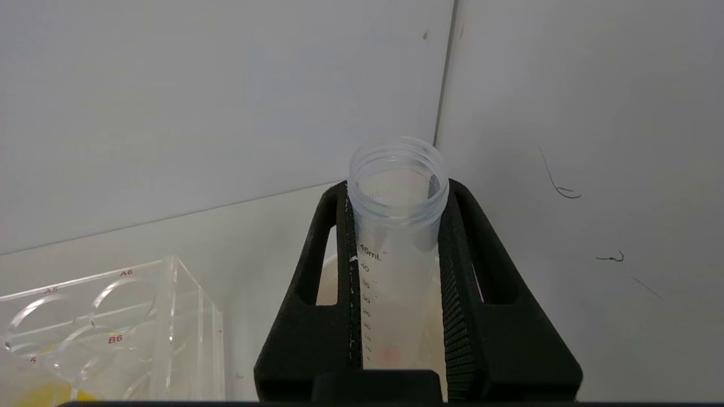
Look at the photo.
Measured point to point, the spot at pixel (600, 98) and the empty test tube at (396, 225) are 10.8 centimeters apart.
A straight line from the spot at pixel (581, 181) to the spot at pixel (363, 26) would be 15.9 centimeters long.
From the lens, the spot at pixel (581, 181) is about 17.1 centimeters away.
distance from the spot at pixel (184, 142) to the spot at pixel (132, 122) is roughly 3.3 centimeters
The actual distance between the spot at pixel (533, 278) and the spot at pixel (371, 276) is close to 14.9 centimeters.
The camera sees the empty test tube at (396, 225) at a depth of 11.0 centimeters.
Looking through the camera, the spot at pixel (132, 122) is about 23.7 centimeters away.
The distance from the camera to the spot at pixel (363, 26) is 23.5 centimeters.
